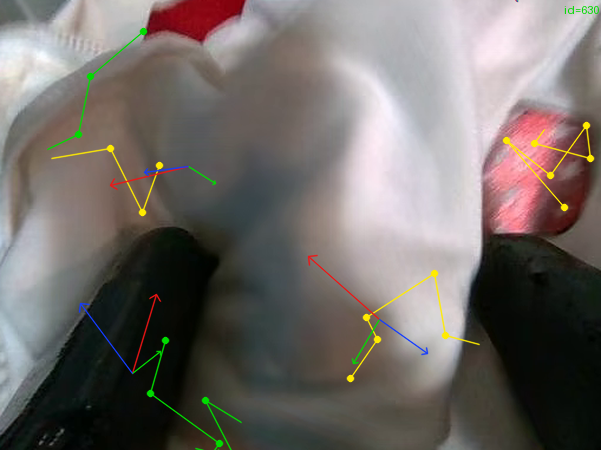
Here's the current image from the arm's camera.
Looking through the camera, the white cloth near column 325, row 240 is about 7.0 centimetres away.
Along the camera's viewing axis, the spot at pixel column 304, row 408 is 7.2 centimetres out.
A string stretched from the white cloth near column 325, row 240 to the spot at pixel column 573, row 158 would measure 6.1 centimetres.
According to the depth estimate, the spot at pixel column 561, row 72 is 9.9 centimetres from the camera.
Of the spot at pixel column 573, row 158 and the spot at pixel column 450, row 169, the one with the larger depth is the spot at pixel column 573, row 158.
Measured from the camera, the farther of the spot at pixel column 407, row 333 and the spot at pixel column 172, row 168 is the spot at pixel column 172, row 168.
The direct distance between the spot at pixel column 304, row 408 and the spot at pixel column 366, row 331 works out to 1.5 centimetres.
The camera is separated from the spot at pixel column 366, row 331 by 7.1 centimetres.
